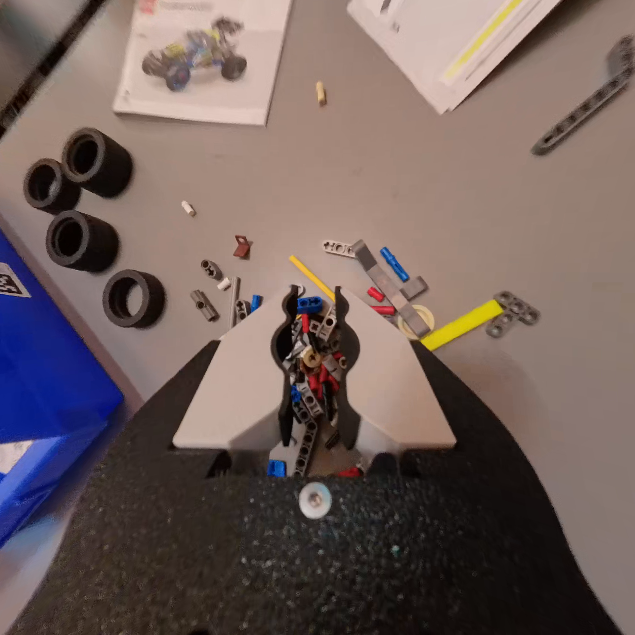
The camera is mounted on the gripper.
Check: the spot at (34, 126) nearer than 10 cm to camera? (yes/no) No
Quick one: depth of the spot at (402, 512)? 4.8 cm
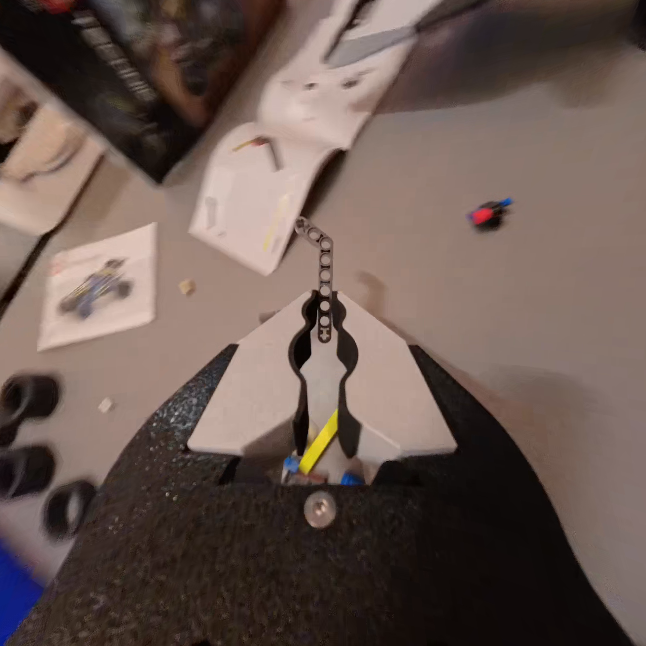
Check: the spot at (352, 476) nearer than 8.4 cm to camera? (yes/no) No
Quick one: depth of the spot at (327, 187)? 23.3 cm
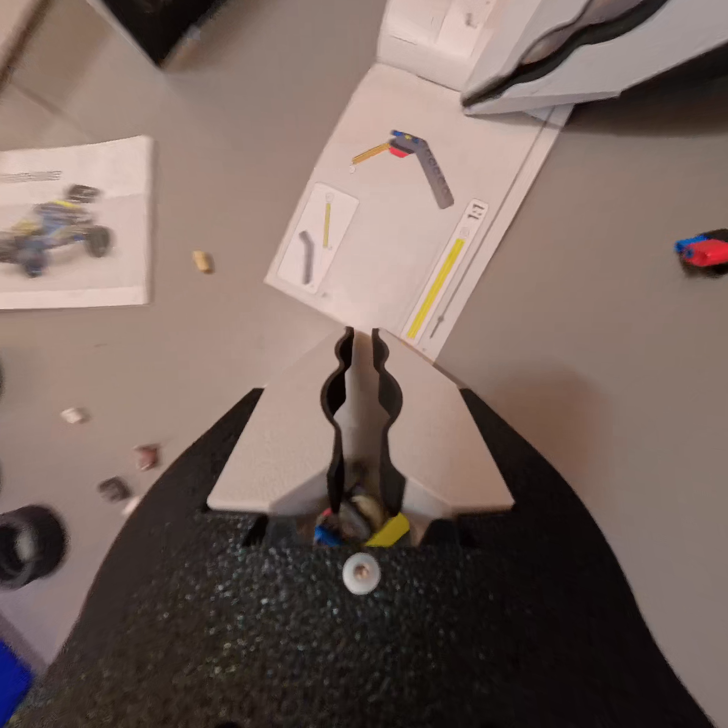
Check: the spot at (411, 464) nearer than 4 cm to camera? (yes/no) No
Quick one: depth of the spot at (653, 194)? 14.2 cm
